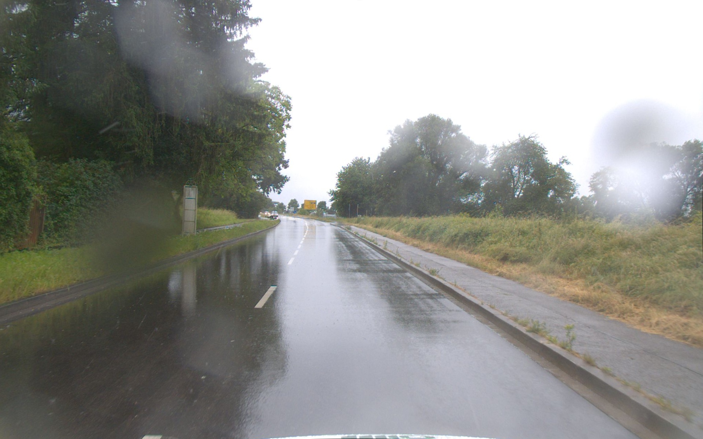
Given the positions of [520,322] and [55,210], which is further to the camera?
[55,210]

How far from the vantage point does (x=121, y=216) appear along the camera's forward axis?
83.9 feet

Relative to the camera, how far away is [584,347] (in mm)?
6480

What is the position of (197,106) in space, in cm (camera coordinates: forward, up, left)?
(2888, 510, 782)

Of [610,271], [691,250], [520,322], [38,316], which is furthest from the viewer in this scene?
[610,271]

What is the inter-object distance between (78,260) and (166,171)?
1476 centimetres

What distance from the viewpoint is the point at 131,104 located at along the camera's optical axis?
82.0 ft

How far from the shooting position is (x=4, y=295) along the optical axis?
9.19 metres

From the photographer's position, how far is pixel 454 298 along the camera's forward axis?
37.5ft

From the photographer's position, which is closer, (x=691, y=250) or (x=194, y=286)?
(x=691, y=250)

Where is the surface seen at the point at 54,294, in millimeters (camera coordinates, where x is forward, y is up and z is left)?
(10291, -1302, 5276)

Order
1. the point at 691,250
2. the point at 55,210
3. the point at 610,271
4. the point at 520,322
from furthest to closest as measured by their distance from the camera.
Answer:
the point at 55,210 → the point at 610,271 → the point at 691,250 → the point at 520,322

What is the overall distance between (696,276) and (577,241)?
4.99 m

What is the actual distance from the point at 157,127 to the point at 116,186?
9.92 feet

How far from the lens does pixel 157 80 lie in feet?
97.8

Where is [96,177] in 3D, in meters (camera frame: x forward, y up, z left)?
(22.65, 1.41, 10.00)

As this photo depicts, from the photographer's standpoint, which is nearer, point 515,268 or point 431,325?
point 431,325

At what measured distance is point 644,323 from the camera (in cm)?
827

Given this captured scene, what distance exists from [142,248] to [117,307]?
28.7ft

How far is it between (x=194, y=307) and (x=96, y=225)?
222 inches

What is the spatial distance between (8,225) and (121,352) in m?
9.14

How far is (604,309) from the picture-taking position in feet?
31.0

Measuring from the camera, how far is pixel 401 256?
69.2ft
